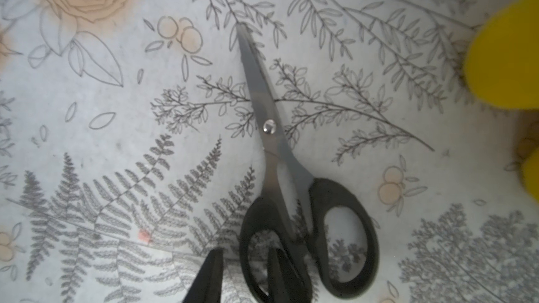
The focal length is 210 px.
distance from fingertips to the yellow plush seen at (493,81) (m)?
0.115 m
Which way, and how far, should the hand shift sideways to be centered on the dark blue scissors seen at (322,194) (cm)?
right: 3.2 cm
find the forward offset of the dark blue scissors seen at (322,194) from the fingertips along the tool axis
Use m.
0.008 m
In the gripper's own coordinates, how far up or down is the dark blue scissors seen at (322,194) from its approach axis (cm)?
up: 2.9 cm
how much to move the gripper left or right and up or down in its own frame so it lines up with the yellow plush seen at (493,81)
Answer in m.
right: 0.089 m, up: 0.072 m
